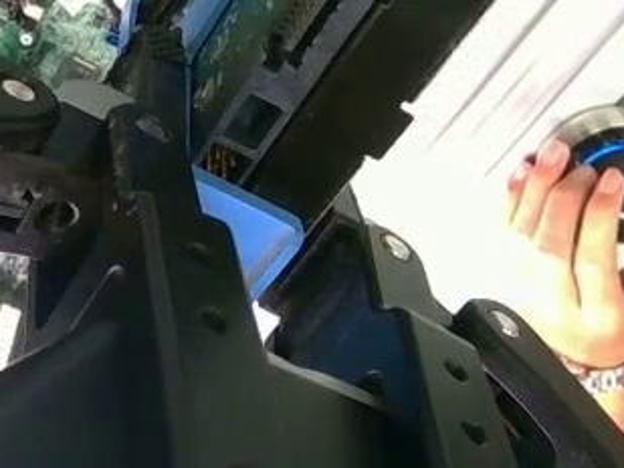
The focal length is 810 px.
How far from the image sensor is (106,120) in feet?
0.363

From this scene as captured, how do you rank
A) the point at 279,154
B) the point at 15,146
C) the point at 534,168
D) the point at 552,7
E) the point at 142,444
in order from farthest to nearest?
the point at 534,168 > the point at 552,7 > the point at 279,154 > the point at 15,146 > the point at 142,444

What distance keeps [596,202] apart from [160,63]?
35.7 centimetres

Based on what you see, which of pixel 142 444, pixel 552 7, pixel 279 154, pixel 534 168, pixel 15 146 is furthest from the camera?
pixel 534 168

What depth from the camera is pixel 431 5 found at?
10.7 cm

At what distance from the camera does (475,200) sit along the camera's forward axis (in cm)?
51.6

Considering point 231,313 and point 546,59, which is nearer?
point 231,313

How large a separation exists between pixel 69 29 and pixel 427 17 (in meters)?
0.329

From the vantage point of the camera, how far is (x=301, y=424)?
8.5cm

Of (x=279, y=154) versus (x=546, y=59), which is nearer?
(x=279, y=154)

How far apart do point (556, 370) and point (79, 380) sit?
0.231 feet

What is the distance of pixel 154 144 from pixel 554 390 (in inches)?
2.45

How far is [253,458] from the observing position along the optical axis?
0.223ft

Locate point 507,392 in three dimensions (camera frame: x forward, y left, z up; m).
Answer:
(0.116, -0.026, -0.021)

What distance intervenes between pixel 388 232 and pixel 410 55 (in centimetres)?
3.0

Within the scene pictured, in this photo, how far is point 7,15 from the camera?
383 mm

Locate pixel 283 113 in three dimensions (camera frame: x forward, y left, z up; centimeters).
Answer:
(11.9, 0.4, 1.8)

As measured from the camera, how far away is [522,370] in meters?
0.117

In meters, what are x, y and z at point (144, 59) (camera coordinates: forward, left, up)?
(0.136, 0.029, 0.031)

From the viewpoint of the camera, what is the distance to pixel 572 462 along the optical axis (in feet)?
0.356

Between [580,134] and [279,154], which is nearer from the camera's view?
[279,154]

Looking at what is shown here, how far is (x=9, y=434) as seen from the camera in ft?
0.215

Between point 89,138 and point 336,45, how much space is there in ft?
0.122
